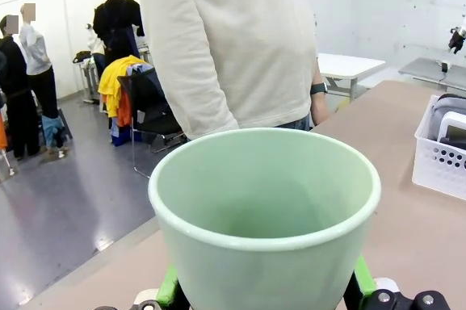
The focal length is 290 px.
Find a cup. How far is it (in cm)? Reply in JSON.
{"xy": [266, 230], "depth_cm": 14.3}
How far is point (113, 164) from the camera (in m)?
2.35
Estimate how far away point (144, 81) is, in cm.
199.4
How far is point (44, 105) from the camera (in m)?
2.38
